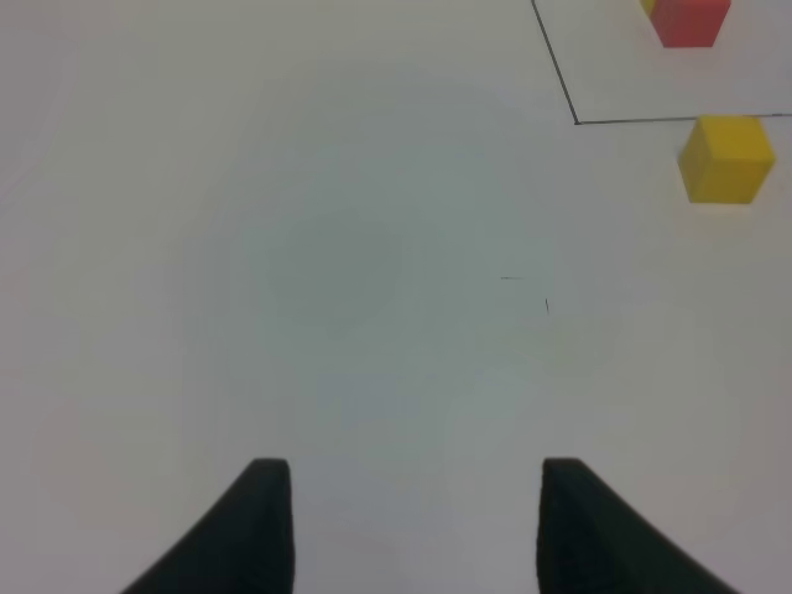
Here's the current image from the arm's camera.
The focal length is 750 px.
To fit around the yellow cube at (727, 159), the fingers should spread 5.2 cm.
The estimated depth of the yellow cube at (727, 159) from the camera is 38.6 cm.
